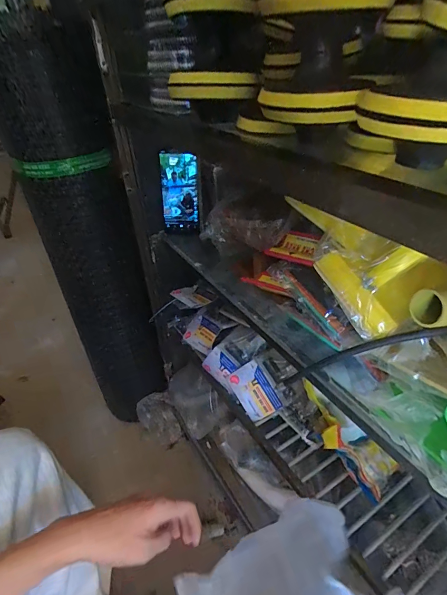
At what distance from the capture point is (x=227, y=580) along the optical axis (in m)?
0.38

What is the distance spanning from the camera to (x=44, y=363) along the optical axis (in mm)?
1447

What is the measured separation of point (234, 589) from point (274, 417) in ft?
0.98

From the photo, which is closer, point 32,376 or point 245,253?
point 245,253

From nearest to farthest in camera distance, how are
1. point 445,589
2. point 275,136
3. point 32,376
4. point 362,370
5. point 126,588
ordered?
point 275,136, point 362,370, point 445,589, point 126,588, point 32,376

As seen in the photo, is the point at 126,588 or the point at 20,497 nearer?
the point at 20,497

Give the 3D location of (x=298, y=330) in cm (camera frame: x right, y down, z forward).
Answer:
(9.8, 4.3, 45.4)

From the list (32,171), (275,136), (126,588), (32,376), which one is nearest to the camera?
(275,136)

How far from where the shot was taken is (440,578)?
1.684ft

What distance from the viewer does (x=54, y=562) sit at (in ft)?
1.12

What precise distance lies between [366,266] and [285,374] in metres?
0.34

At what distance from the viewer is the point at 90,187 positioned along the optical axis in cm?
72.4

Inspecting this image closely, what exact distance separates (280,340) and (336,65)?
11.96 inches

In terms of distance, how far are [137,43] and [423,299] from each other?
568 millimetres

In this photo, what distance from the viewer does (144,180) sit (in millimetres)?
671

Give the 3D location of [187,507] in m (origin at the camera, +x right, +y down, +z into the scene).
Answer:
(-0.044, 0.257, 0.421)

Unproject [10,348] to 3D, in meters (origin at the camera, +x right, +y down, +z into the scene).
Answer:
(-0.915, 0.221, 1.480)

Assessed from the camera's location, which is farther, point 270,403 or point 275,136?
point 270,403

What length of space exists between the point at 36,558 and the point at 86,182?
0.63 m

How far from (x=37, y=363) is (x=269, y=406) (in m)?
1.20

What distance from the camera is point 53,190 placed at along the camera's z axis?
2.345 ft

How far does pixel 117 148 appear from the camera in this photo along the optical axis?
2.153 feet

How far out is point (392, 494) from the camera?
0.53 m
